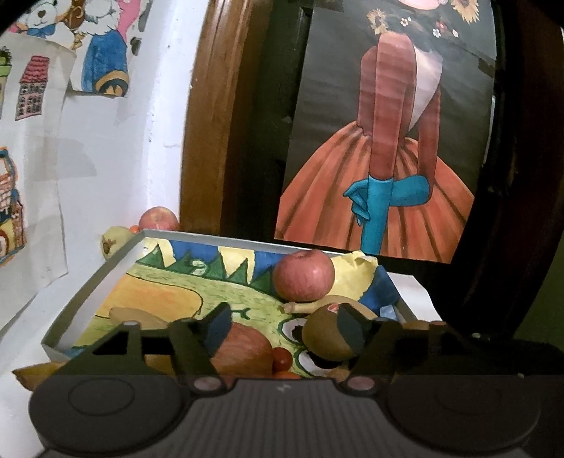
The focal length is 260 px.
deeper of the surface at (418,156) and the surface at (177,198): The surface at (418,156).
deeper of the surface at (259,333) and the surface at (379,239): The surface at (379,239).
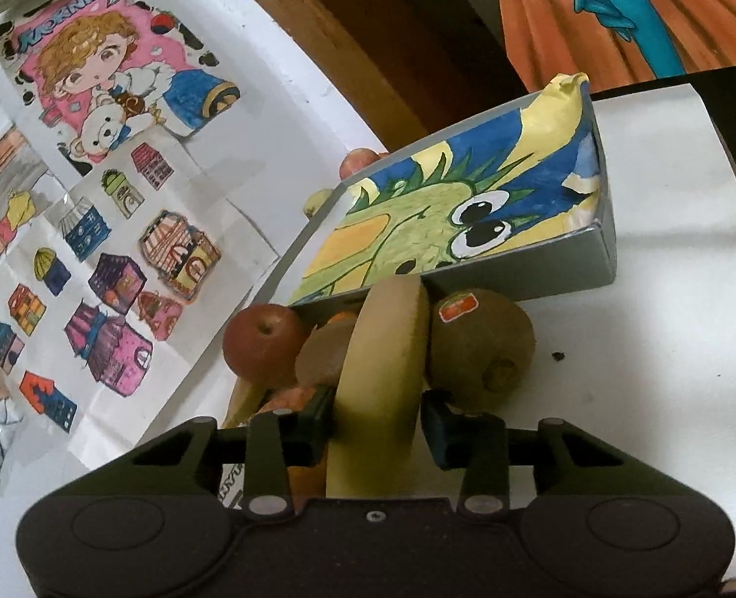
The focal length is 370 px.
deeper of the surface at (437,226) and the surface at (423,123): The surface at (423,123).
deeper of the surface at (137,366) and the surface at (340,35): The surface at (340,35).
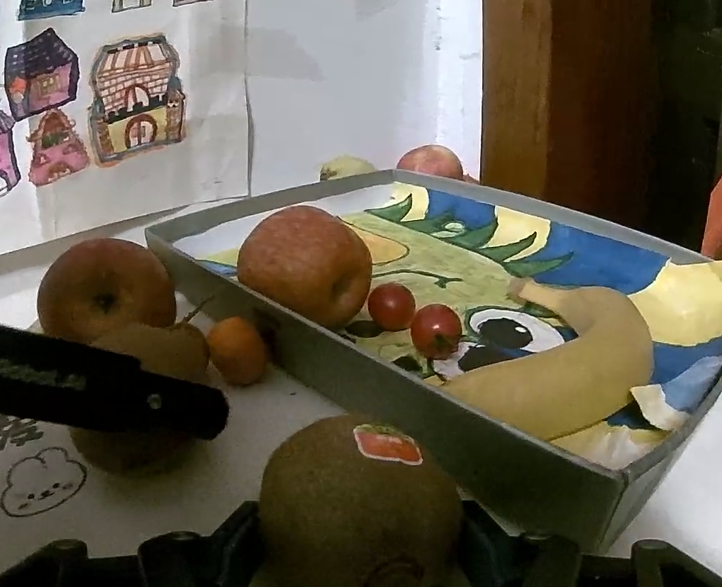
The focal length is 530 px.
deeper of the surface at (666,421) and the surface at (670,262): The surface at (670,262).
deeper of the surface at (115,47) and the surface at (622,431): The surface at (115,47).
